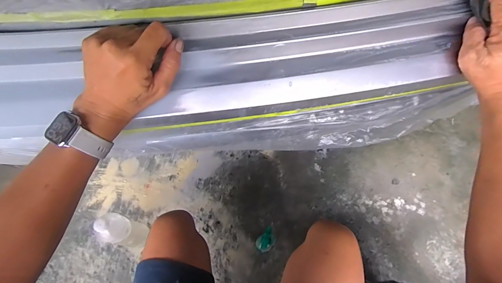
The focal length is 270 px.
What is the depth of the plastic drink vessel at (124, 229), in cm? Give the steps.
Edges: (93, 223), (147, 235)
True size ≈ 15.9 cm
Apparent size = √((147 - 93)² + (235 - 223)²) = 55 px
Distance from the camera = focal length · true size / apparent size = 270 · 15.9 / 55 = 78.1 cm
